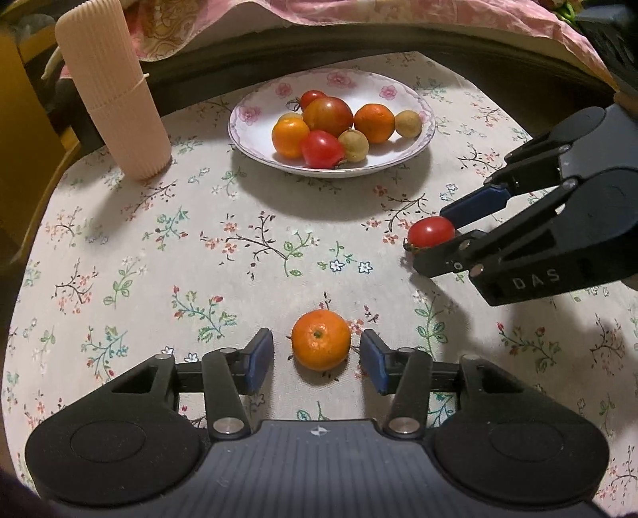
Prompt: In this image, which is closer: the surface at (305, 45) or the small orange seen at (321, 345)?
Response: The small orange seen at (321, 345) sits closer.

Prompt: Report the depth value at the white plate seen at (255, 136).
Response: 24.7 centimetres.

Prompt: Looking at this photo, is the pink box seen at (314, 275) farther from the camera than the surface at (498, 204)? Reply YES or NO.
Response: I can't answer that: there isn't a pink box in the photo.

